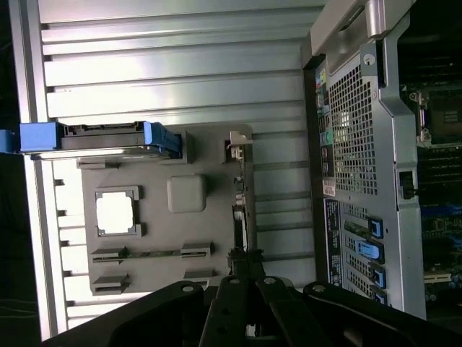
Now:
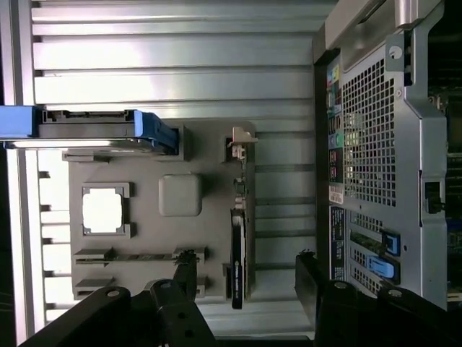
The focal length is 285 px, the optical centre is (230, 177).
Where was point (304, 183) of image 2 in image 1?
[299, 178]
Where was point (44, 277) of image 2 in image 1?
[63, 276]
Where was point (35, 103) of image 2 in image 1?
[48, 117]
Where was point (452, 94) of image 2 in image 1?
[433, 89]
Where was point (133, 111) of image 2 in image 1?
[142, 122]
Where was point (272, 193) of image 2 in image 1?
[270, 189]
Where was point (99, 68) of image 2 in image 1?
[105, 81]
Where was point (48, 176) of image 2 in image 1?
[63, 184]
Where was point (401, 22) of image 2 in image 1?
[372, 33]
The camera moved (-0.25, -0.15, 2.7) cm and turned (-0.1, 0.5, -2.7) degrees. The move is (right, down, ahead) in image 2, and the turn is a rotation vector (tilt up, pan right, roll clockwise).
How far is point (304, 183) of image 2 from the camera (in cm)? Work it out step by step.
In image 1: (299, 178)
Lens distortion: small
With the camera's turn undone = (299, 178) rotated by (0.1, -0.5, 2.7) degrees = (296, 181)
Disparity in x = 296 - 304 = -8 px, too small to triangulate
Depth ~ 33.9 cm
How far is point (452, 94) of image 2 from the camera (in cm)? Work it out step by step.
In image 1: (433, 89)
Lens distortion: small
With the camera's turn undone = (433, 89) rotated by (0.1, -0.5, 2.7) degrees = (433, 99)
Disparity in x = 433 - 452 = -19 px
Pixels from centre = 433 - 230 = 203 px
Depth = (focal length * move right - pixels from centre * move ahead) / disparity = (285 * (-0.25) - 203 * 2.7) / (-19) = (-71.25 - 548.1) / (-19) = -619.35 / (-19) = 32.6 cm
